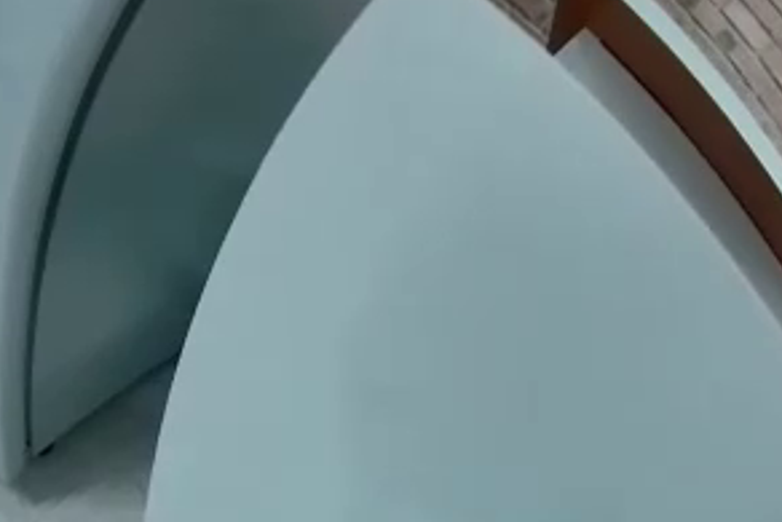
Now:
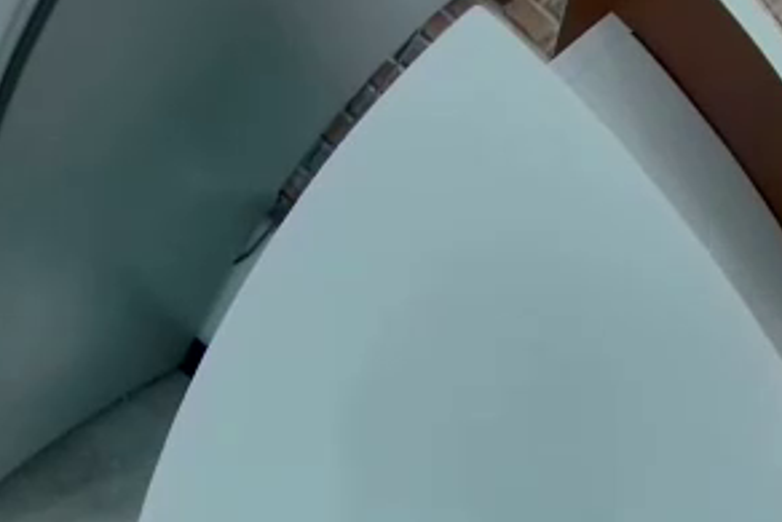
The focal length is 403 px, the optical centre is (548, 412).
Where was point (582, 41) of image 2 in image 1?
[569, 44]
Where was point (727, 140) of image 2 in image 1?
[673, 117]
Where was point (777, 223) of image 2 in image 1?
[716, 175]
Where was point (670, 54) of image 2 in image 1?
[628, 59]
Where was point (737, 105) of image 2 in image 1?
[674, 94]
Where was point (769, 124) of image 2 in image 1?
[695, 106]
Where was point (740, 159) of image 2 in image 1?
[684, 130]
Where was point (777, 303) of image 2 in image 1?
[721, 235]
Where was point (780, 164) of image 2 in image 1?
[708, 133]
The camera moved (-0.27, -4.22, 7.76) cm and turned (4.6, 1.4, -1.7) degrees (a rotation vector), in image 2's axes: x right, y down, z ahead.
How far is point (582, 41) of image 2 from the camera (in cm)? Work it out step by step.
In image 1: (569, 44)
Lens distortion: too large to triangulate
Estimated depth: about 13.7 cm
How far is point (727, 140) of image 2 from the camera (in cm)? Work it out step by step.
In image 1: (673, 117)
Lens distortion: too large to triangulate
Estimated depth: about 15.5 cm
